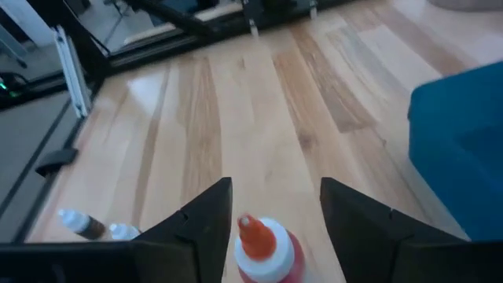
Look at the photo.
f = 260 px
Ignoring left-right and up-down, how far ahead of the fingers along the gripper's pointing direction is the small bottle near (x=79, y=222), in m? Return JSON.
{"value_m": 0.101}

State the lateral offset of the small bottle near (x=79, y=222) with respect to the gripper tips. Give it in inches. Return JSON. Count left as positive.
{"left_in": 6.8}

